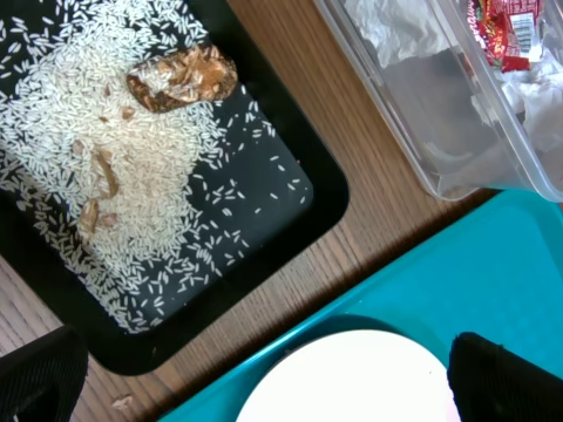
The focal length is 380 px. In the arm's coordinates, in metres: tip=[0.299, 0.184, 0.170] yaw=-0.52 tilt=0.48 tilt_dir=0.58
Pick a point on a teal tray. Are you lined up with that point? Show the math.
Teal tray: pixel (494, 280)
Going straight down, the gripper lands at: (211, 252)
Offset right in the image ~ 0.235 m
Offset up in the image ~ -0.029 m
Image right, in the arm's axes = (cos(yaw), sin(yaw)) = (cos(-0.52), sin(-0.52)) = (0.868, -0.497)
Image up, in the arm's axes = (-sin(yaw), cos(yaw)) = (0.497, 0.868)
Move = offset right * image right + offset up * image up = 0.235 * (0.868, -0.497) + (-0.029) * (0.497, 0.868) = (0.190, -0.142) m
New position = tip + move = (0.299, 0.184) + (0.190, -0.142) = (0.489, 0.042) m
Length of the move = sqrt(0.190**2 + (-0.142)**2) = 0.237 m
Lined up (within 0.02 m)? 0.237 >= 0.02, so no
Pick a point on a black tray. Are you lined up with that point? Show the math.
Black tray: pixel (131, 353)
Going straight down, the gripper lands at: (211, 252)
Offset right in the image ~ -0.051 m
Offset up in the image ~ -0.062 m
Image right, in the arm's axes = (cos(yaw), sin(yaw)) = (cos(-0.52), sin(-0.52)) = (0.868, -0.497)
Image up, in the arm's axes = (-sin(yaw), cos(yaw)) = (0.497, 0.868)
Move = offset right * image right + offset up * image up = -0.051 * (0.868, -0.497) + (-0.062) * (0.497, 0.868) = (-0.075, -0.028) m
New position = tip + move = (0.299, 0.184) + (-0.075, -0.028) = (0.224, 0.156) m
Length of the move = sqrt((-0.075)**2 + (-0.028)**2) = 0.080 m
Lined up (within 0.02 m)? 0.080 >= 0.02, so no
